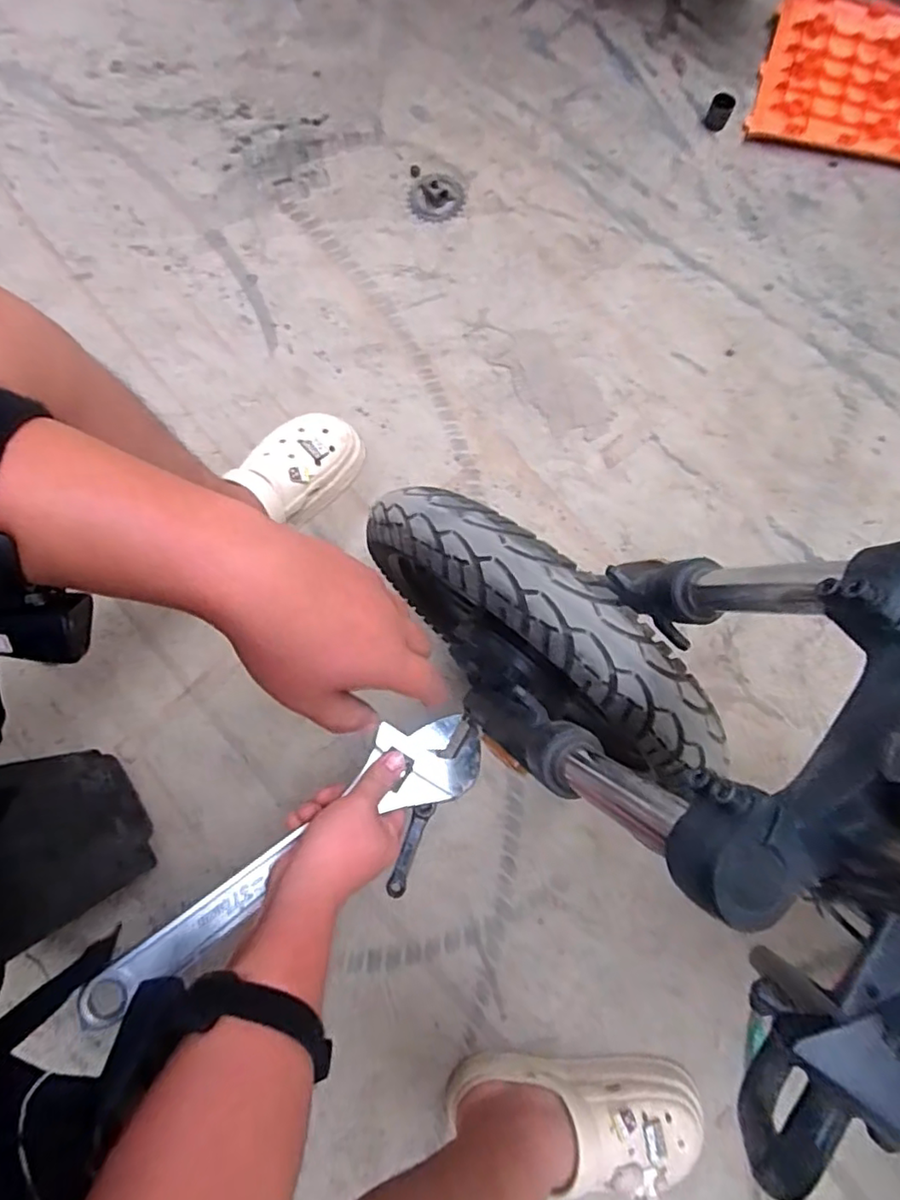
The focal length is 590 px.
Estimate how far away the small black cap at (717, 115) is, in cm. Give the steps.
Endpoints: (729, 93), (710, 131)
Real size ≈ 6.6 cm
Size in the image = √((729 - 710)² + (131 - 93)²) = 42 px
Depth = focal length × real size / size in the image = 590 × 6.6 / 42 = 92.7 cm
